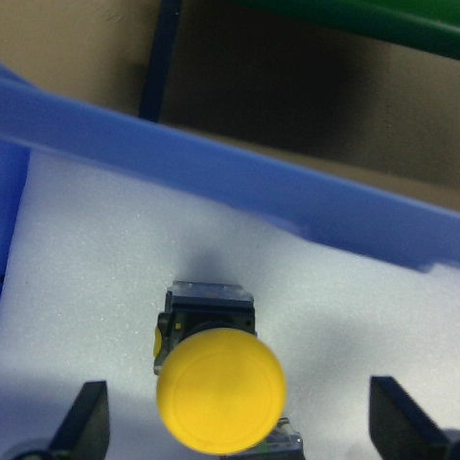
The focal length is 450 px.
how far is the yellow button located at (x=221, y=385) away from the gripper tips
Measure in centimeters. No need to be exact.
Answer: About 4 cm from the yellow button located at (x=221, y=385).
